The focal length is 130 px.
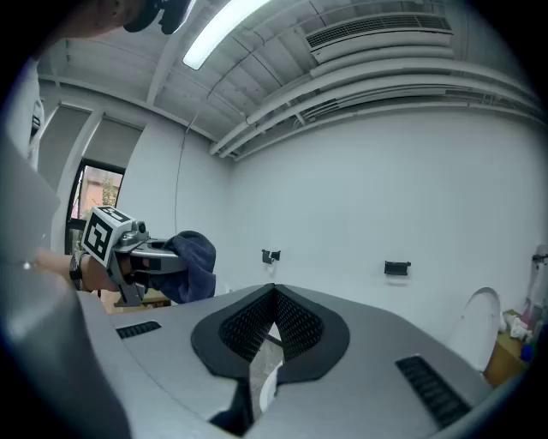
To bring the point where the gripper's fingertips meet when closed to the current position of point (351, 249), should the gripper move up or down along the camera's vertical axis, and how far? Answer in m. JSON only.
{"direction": "down", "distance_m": 0.178}

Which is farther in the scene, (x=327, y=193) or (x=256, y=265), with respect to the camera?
(x=256, y=265)

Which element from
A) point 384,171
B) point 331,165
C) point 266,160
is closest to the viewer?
point 384,171

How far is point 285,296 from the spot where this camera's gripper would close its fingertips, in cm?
2.4

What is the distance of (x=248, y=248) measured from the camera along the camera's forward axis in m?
1.595

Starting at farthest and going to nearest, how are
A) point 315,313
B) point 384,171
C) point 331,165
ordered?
point 331,165
point 384,171
point 315,313

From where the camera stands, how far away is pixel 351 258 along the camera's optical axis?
35.89 inches

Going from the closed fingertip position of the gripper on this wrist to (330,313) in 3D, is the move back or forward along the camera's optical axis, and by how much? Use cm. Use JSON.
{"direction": "back", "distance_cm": 4.5}

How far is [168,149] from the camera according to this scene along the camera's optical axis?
4.413 feet

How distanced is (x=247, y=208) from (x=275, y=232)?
1.975ft

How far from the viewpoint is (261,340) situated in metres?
0.082

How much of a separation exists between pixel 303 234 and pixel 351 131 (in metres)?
1.167

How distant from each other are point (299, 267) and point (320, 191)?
0.738 m

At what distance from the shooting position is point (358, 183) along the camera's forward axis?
97.3 cm

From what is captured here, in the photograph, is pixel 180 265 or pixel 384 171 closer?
pixel 180 265

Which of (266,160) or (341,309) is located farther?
(266,160)

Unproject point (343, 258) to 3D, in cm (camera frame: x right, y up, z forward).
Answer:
(54.7, -30.3, 94.7)

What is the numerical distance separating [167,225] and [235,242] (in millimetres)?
929

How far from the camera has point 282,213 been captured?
1381 mm

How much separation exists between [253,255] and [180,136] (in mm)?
2037

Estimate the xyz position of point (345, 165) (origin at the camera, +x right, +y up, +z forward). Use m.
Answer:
(0.646, 0.507, 1.059)

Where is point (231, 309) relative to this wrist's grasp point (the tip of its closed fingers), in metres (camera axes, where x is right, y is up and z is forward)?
(-0.020, 0.000, -0.039)

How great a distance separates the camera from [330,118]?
1.103 metres

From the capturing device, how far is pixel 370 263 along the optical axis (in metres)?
0.818

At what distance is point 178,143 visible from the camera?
57.36 inches

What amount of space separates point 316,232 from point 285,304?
1101 millimetres

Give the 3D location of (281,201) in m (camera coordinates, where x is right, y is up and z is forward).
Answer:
(0.063, 0.209, 1.422)
